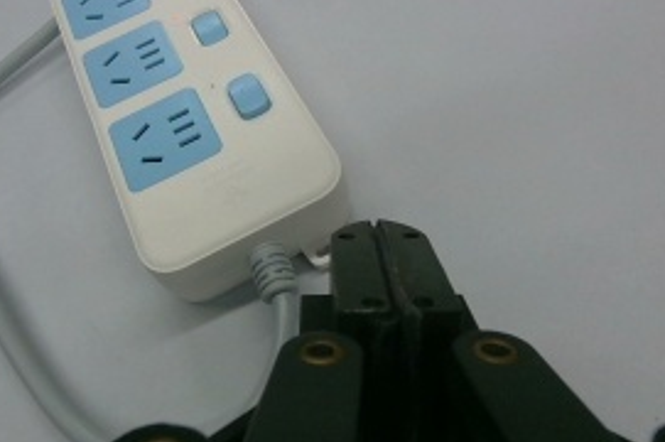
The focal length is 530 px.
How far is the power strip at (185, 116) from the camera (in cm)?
18.6
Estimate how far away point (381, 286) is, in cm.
8.8
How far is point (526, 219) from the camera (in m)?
0.18
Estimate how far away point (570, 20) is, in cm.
22.2
